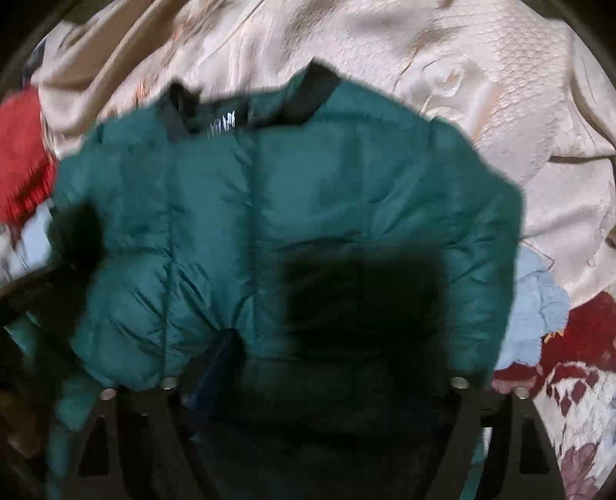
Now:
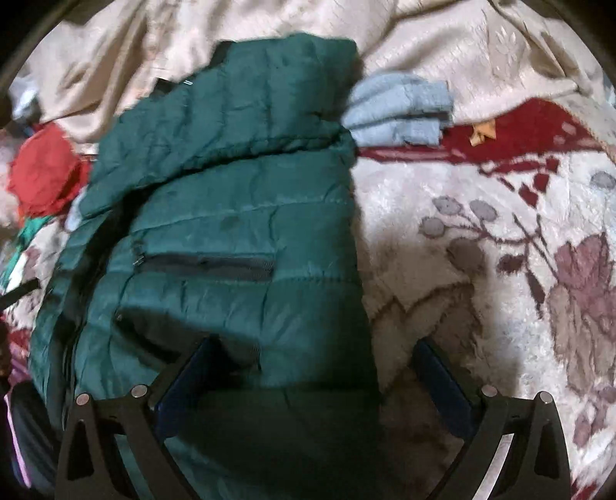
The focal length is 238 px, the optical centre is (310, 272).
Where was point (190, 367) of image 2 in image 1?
on the gripper
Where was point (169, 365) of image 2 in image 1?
on the gripper
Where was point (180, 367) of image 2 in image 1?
on the gripper
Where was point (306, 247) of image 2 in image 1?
out of view
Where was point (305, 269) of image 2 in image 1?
out of view
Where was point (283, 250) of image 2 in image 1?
out of view
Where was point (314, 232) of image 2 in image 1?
out of view
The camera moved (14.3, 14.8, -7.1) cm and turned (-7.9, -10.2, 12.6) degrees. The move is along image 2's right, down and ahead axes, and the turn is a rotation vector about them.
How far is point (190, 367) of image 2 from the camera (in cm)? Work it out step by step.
In image 1: it moves with the camera, so can't triangulate
Depth ≈ 8.3 cm
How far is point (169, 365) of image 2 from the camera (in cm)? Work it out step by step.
In image 1: it moves with the camera, so can't triangulate
Depth ≈ 7.9 cm
